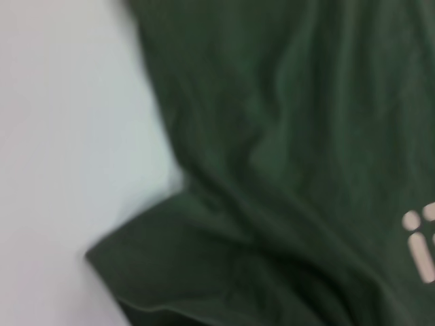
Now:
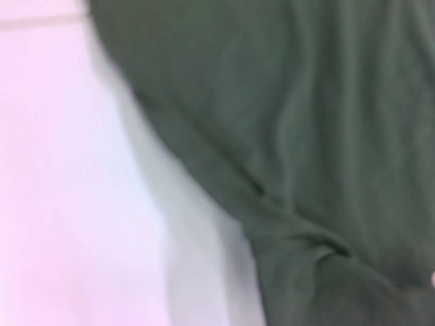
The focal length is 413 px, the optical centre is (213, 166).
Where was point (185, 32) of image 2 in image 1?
out of view
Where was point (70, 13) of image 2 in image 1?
out of view
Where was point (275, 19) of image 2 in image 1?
out of view
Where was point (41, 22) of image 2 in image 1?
out of view
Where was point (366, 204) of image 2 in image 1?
[348, 148]
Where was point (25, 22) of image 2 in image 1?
out of view
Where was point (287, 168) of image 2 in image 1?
[280, 112]
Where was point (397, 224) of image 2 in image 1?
[375, 166]
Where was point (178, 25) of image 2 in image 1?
out of view
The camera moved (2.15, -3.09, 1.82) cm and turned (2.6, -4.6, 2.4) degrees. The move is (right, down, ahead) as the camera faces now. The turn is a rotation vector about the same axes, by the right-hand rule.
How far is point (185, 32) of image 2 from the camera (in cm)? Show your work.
Match in image 1: out of view, so can't triangulate
Estimated depth ≈ 33.6 cm
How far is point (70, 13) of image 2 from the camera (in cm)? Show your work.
Match in image 1: out of view, so can't triangulate
Estimated depth ≈ 33.1 cm
